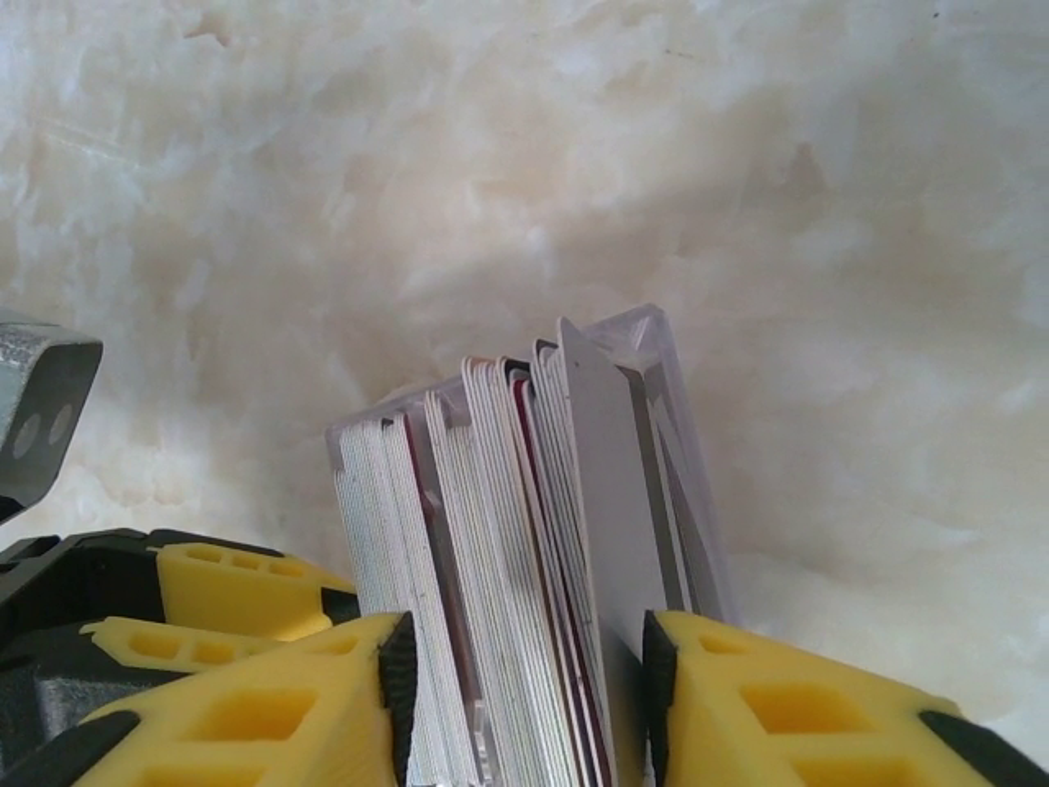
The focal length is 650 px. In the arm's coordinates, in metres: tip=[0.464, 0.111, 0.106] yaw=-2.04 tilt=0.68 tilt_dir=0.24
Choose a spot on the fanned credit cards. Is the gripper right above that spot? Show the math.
Fanned credit cards: at (494, 525)
Where the gripper would land: (566, 620)
Offset right in the picture ≈ -0.017 m
Offset up in the picture ≈ 0.013 m
Picture right, in the arm's axes = (cos(yaw), sin(yaw)) = (cos(-2.04), sin(-2.04)) = (-0.452, -0.892)
Picture up, in the arm's axes = (-sin(yaw), cos(yaw)) = (0.892, -0.452)
Move = offset right * picture right + offset up * picture up = -0.017 * (-0.452, -0.892) + 0.013 * (0.892, -0.452) = (0.019, 0.009) m
Target = tip + move = (0.464, 0.111) + (0.019, 0.009) = (0.483, 0.120) m
Distance to move = sqrt(0.019^2 + 0.009^2) = 0.021 m
Lined up (within 0.02 m)? 0.021 >= 0.02, so no
